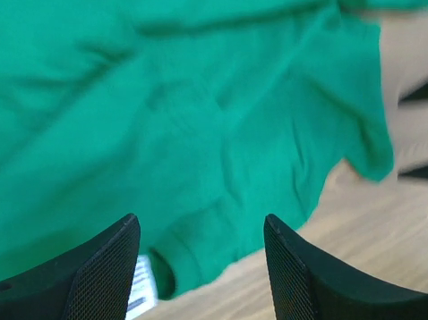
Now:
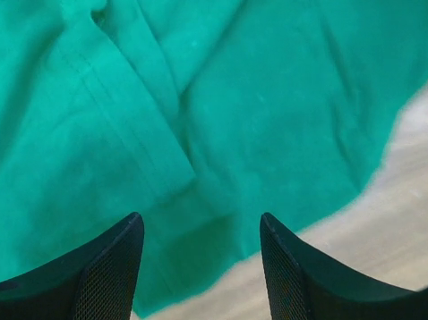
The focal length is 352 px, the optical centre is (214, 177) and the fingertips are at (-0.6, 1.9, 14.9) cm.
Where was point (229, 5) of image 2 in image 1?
[256, 100]
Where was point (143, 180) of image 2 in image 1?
[194, 192]
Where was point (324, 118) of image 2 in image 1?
[289, 174]
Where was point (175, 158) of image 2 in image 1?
[217, 179]
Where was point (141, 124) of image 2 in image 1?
[200, 155]
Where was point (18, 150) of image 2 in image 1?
[127, 159]
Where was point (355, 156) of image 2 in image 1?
[303, 199]
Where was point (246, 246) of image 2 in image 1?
[240, 250]
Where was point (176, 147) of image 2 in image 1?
[219, 172]
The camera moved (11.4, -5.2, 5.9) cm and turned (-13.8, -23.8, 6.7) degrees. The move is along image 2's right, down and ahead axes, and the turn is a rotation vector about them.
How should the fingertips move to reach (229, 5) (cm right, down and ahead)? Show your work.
In image 1: (256, 100)
Lens distortion: small
With the camera's turn undone = (256, 100) rotated by (13.8, 23.8, -6.7) degrees = (417, -33)
Disparity in x = 417 − 229 = 188 px
Pixels from centre = 417 − 214 = 203 px
Depth = (focal length × move right − pixels from centre × move ahead) / disparity = (352 × 11.4 − 203 × 5.9) / 188 = (4012.8 − 1197.7) / 188 = 2815.1 / 188 = 15.0 cm
Right of the camera = (x − centre x) × depth / focal length = (229 − 214) × 15.0 / 352 = 0.6 cm
Down from the camera = (y − centre y) × depth / focal length = (5 − 177) × 15.0 / 352 = -7.3 cm
From the fingertips = (right, down, depth) − fingertips = (0.6, -7.3, 15.0) − (-0.6, 1.9, 14.9) = (1.2, -9.2, 0.1) cm
Between the fingers? no
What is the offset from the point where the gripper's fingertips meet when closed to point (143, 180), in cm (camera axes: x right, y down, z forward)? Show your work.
In image 1: (194, 192)
Lens distortion: small
With the camera's turn undone = (194, 192) rotated by (13.8, 23.8, -6.7) degrees = (344, 96)
Disparity in x = 344 − 143 = 201 px
Pixels from centre = 344 − 214 = 130 px
Depth = (focal length × move right − pixels from centre × move ahead) / disparity = (352 × 11.4 − 130 × 5.9) / 201 = (4012.8 − 767) / 201 = 3245.8 / 201 = 16.1 cm
Right of the camera = (x − centre x) × depth / focal length = (143 − 214) × 16.1 / 352 = -3.2 cm
Down from the camera = (y − centre y) × depth / focal length = (180 − 177) × 16.1 / 352 = 0.1 cm
From the fingertips = (right, down, depth) − fingertips = (-3.2, 0.1, 16.1) − (-0.6, 1.9, 14.9) = (-2.6, -1.8, 1.2) cm
Between the fingers? no
